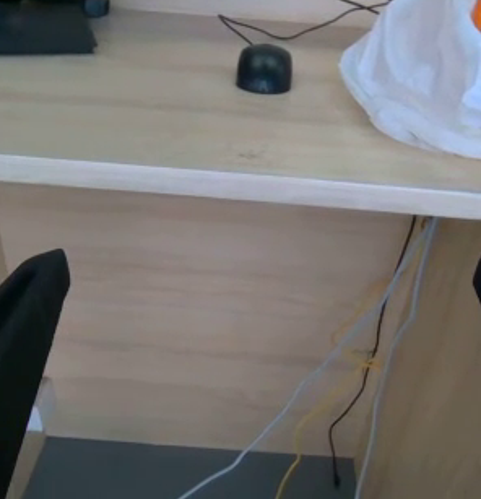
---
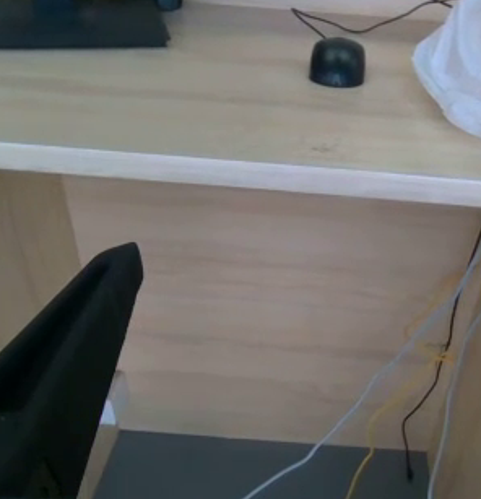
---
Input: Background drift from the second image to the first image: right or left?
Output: left
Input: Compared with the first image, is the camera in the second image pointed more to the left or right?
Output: left
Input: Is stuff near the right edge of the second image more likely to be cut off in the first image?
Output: no
